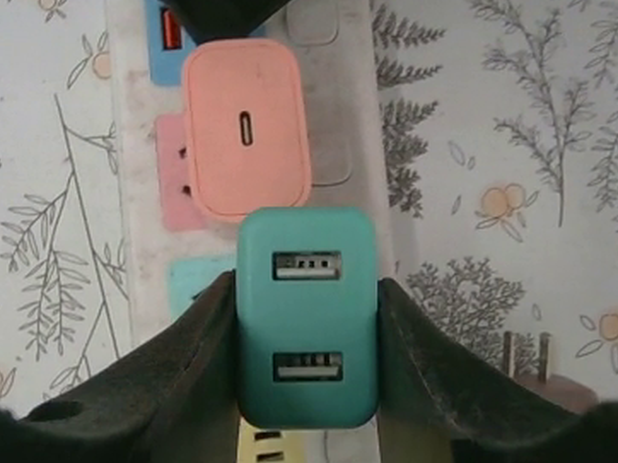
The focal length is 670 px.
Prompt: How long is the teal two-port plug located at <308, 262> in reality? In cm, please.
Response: About 3.9 cm.

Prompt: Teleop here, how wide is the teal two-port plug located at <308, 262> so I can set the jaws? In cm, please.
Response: About 2.5 cm.

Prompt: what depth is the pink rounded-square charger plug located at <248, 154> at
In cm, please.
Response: About 15.2 cm.

